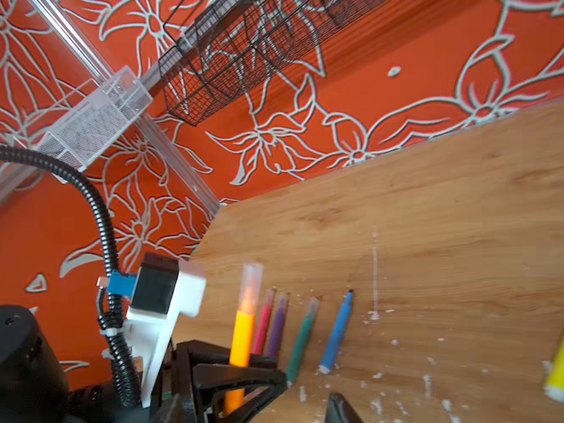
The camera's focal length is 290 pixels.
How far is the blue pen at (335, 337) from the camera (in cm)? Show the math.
Physical size ≈ 12.0 cm
Edges: (323, 373), (352, 291)
Size in pixels = √((352 - 323)² + (373 - 291)²) = 87 px
Distance from the camera = focal length · physical size / size in pixels = 290 · 12.0 / 87 = 40.0 cm
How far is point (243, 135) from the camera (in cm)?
75.7
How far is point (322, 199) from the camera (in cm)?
64.1
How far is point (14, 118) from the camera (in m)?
0.614
